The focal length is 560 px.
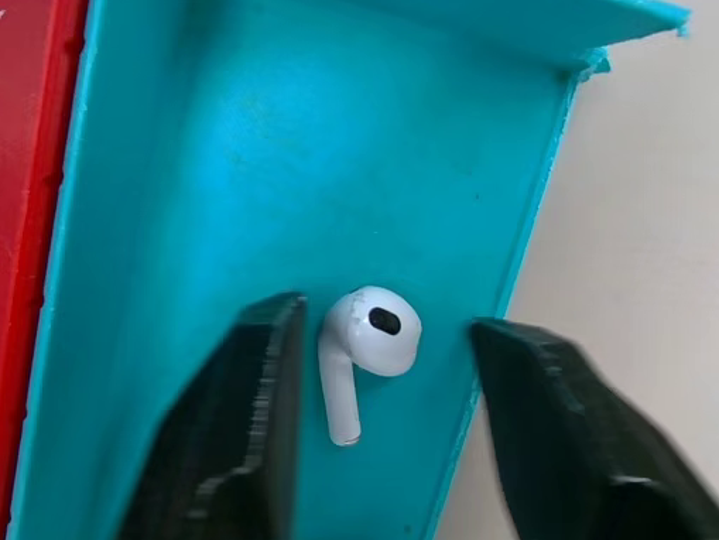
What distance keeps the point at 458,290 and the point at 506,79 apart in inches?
1.56

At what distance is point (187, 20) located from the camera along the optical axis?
99mm

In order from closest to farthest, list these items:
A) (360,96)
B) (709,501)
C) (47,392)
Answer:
1. (709,501)
2. (47,392)
3. (360,96)

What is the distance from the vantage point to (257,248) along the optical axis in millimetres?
108

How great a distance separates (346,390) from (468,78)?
62 mm

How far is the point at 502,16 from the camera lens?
88 mm

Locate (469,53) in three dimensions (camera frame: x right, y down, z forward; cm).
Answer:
(2.0, -3.9, 10.3)

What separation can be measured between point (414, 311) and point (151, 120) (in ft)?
0.19

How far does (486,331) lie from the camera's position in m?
0.10

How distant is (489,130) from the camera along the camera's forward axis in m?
0.10

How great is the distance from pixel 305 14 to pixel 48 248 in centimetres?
5.9

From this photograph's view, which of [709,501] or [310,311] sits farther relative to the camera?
[310,311]

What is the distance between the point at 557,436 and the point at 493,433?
0.02 m

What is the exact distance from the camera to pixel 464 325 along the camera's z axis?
110 mm

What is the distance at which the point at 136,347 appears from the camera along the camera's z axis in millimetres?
108

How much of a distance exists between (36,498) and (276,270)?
5.6cm

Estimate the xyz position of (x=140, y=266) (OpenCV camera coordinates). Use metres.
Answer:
(-0.041, -0.001, 0.105)

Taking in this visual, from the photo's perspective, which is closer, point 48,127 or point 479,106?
point 48,127

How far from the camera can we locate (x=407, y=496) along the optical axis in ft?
0.37

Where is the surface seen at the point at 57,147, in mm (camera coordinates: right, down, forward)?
(-43, -17, 80)

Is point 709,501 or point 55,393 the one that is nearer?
point 709,501

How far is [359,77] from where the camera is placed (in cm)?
10.4

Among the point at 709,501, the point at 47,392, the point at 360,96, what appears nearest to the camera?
the point at 709,501
